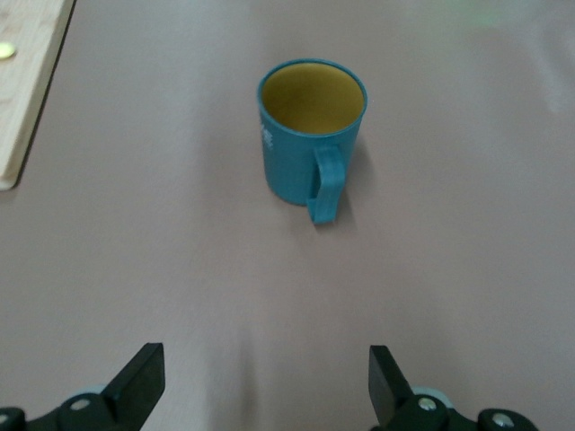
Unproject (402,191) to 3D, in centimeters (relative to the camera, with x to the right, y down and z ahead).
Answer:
(10.5, -2.6, 32.7)

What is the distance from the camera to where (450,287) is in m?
0.28

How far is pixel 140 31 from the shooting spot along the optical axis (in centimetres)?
44.3

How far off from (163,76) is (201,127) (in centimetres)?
9.6

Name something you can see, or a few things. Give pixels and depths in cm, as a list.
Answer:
- cup (310, 145): 24.3 cm

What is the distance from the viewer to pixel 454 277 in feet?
0.93

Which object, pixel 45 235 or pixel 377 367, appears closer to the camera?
pixel 377 367

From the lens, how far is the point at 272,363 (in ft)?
0.81

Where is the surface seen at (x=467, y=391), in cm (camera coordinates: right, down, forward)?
(12.4, 12.1, 24.1)

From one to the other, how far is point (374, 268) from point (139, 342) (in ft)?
0.62

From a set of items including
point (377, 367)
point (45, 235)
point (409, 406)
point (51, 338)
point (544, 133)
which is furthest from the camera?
point (544, 133)

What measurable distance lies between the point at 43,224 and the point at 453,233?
0.36m

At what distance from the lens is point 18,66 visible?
1.242 feet

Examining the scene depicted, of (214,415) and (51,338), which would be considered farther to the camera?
(51,338)

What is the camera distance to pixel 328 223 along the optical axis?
307mm

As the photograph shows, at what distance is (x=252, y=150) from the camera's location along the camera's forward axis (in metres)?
0.35

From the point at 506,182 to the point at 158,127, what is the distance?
0.35m

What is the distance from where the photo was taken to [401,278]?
0.28m
